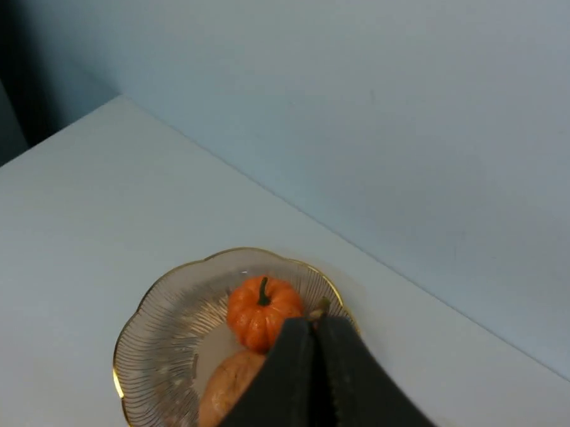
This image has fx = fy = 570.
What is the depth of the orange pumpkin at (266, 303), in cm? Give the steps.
Real span ~ 7.9 cm
Edges: (236, 336), (287, 282)
Apparent span = sqrt((287 - 236)**2 + (336 - 282)**2) = 74 px
Distance = focal length * real span / apparent span = 570 * 7.9 / 74 = 60.9 cm
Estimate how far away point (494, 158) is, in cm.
49.3
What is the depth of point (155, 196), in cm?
81.2
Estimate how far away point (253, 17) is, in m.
0.599
